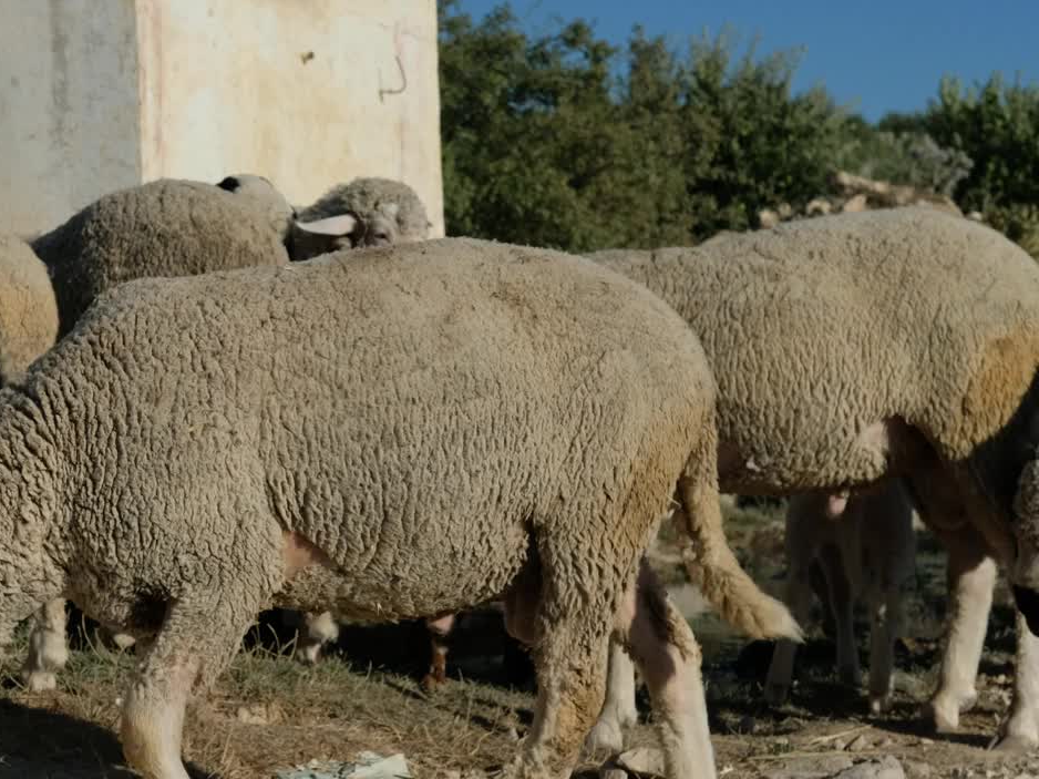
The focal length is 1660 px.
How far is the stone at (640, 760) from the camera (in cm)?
594.1
